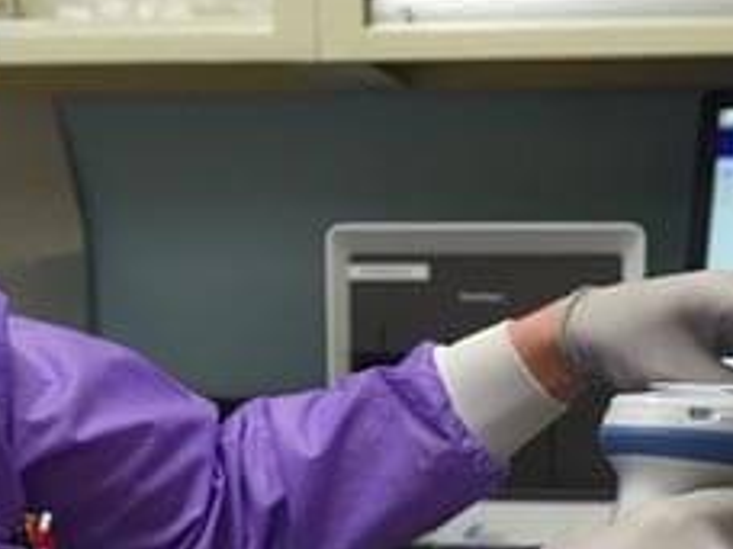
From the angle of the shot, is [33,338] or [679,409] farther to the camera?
[33,338]

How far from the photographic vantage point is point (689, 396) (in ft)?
2.36

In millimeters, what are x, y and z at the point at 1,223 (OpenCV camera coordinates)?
(-416, -57, 1616)

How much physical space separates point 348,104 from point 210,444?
27.0 inches

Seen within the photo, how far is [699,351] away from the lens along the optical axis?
980mm

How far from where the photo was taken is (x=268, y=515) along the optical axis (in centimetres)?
100

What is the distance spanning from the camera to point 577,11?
124 centimetres

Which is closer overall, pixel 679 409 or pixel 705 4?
pixel 679 409

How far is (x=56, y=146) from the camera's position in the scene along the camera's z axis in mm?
1626

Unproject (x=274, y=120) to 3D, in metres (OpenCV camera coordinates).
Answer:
(-0.11, -0.18, 1.63)

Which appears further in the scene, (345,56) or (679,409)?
(345,56)

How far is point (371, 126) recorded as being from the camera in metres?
1.62

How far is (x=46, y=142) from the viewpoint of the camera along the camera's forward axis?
1625 millimetres

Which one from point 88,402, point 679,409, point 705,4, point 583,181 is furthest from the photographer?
point 583,181

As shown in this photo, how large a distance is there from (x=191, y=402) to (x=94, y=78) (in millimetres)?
548

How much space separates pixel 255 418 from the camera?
1049 millimetres

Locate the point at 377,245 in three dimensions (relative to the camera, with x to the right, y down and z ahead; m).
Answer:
(0.01, -0.03, 1.36)

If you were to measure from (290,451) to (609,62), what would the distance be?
51 centimetres

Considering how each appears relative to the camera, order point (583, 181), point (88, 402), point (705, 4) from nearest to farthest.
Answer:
point (88, 402) < point (705, 4) < point (583, 181)

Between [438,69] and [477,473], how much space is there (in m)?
0.55

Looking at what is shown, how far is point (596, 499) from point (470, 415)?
36 cm

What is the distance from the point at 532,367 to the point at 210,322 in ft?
2.33

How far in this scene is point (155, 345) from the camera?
167cm
